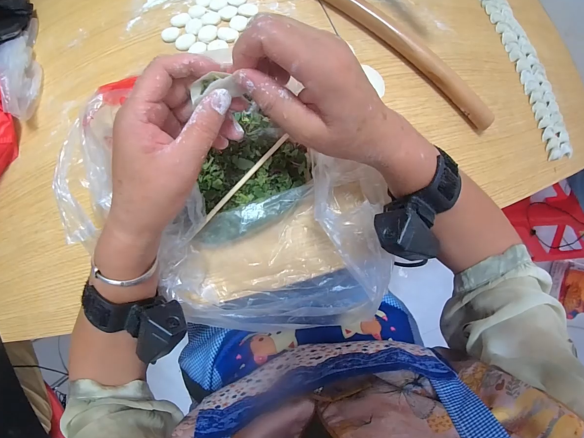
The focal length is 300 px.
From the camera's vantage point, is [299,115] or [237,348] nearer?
[299,115]

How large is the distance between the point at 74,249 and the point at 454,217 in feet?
1.315

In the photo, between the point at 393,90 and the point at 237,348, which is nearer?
the point at 393,90

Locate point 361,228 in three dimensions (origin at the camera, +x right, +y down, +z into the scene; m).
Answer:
(0.057, 0.008, 0.242)

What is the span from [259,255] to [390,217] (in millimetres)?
126

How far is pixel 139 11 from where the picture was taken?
29.6 centimetres

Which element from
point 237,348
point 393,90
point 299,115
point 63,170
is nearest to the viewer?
point 299,115

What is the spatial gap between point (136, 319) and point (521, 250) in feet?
1.208

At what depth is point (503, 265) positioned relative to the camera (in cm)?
24.0

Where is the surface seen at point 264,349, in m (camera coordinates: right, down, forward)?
(-0.032, 0.166, 0.360)

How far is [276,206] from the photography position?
271 mm

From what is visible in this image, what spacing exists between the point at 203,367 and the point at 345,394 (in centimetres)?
25.8

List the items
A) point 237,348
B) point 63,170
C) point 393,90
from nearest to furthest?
point 63,170, point 393,90, point 237,348

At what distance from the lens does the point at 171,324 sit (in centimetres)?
20.8

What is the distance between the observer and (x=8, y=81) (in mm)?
220

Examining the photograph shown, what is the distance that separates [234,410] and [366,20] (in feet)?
1.436

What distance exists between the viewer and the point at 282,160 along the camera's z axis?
282 millimetres

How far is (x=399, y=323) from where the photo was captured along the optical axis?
0.408 metres

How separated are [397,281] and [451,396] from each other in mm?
948

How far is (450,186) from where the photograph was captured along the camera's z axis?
219mm

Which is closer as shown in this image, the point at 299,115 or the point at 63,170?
the point at 299,115

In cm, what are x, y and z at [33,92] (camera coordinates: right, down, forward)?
(-33.0, -17.2, 26.1)

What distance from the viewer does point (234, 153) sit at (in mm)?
273
